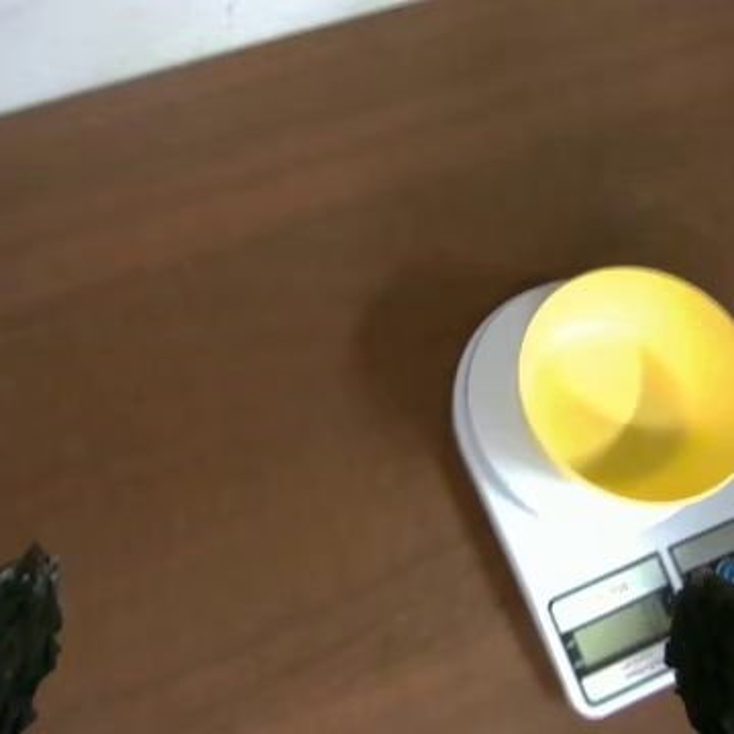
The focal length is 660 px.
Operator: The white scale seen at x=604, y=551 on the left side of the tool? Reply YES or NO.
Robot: NO
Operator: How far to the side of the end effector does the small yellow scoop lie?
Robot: right 14.6 cm
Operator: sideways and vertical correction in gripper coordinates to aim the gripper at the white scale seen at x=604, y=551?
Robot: right 12.2 cm, then down 16.9 cm
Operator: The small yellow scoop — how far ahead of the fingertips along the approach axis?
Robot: about 25.6 cm
